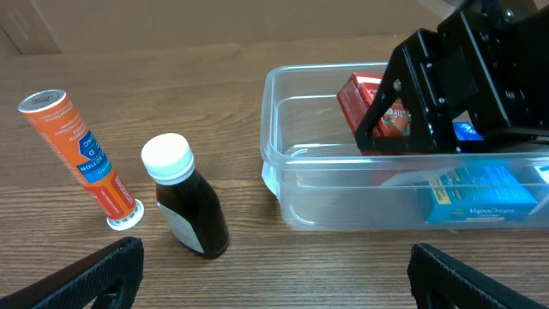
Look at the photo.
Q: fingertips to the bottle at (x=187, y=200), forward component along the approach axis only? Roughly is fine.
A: 3 inches
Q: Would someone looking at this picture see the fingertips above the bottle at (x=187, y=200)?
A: No
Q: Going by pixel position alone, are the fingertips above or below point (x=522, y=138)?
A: Below
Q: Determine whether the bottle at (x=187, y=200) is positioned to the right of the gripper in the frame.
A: No
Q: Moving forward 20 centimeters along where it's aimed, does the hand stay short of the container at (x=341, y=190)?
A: No
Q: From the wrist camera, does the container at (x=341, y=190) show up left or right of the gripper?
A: Right
